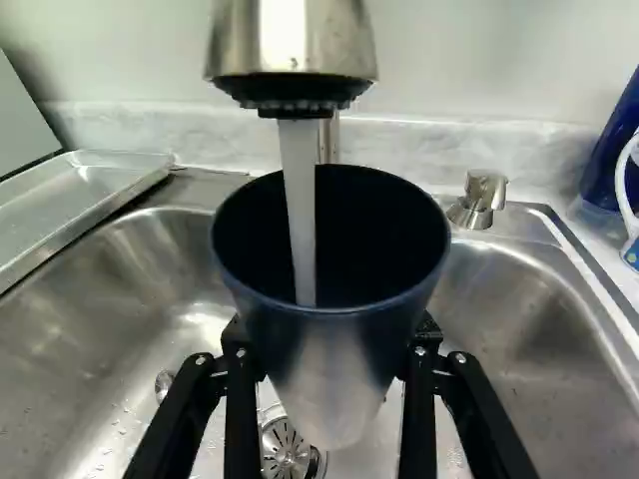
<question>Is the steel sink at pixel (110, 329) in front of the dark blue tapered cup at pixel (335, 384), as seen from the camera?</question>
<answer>No</answer>
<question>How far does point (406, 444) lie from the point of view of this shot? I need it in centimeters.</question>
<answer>8.4 cm</answer>
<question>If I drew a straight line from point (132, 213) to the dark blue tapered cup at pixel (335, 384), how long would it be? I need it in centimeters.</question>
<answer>36.8 cm</answer>
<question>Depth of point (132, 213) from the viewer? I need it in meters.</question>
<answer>0.320 m</answer>
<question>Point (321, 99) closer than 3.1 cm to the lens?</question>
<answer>No</answer>
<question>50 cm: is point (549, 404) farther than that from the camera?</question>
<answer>No</answer>
